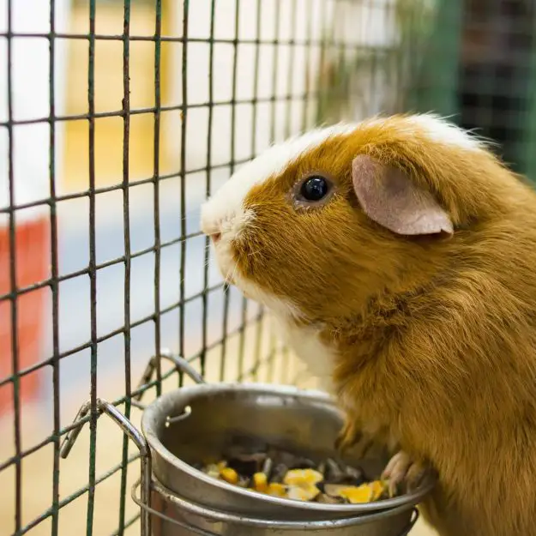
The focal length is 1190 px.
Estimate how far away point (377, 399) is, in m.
0.377
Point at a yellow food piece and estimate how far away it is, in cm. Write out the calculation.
Location: (303, 478)
Edge pixels: (284, 478), (323, 477)
Size in pixels = sqrt((323 - 284)^2 + (478 - 477)^2) = 39 px
True size ≈ 1.4 cm
Depth = focal length * true size / size in pixels = 1190 * 1.4 / 39 = 42.7 cm
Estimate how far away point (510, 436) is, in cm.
37.6
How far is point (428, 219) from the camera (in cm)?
36.9
